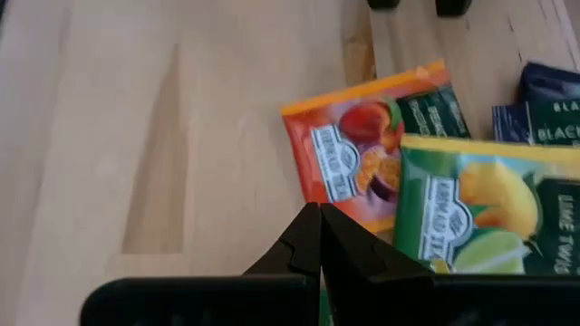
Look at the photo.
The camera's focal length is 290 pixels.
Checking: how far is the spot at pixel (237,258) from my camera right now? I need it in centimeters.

12.6 centimeters.

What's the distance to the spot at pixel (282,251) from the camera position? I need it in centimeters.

The spot at pixel (282,251) sits about 6.7 centimeters away.

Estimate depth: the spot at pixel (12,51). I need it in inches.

The spot at pixel (12,51) sits about 6.8 inches away.

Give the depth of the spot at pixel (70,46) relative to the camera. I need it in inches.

Its depth is about 6.6 inches.

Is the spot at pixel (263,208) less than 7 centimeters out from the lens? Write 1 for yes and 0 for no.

0

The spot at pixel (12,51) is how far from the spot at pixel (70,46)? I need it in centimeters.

~3.8 centimeters

